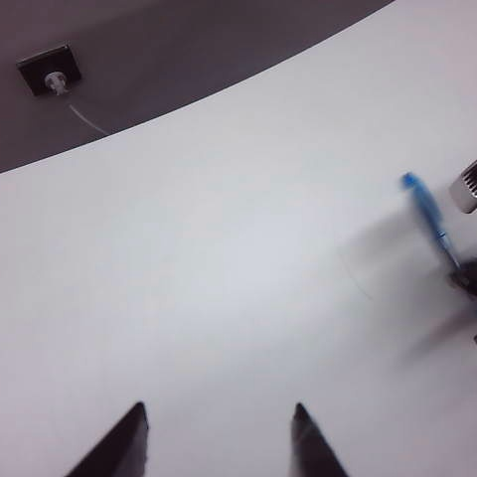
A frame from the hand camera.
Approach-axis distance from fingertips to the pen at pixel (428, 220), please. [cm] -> 30.5
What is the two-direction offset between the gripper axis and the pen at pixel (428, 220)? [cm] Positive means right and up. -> 15.7, -10.4
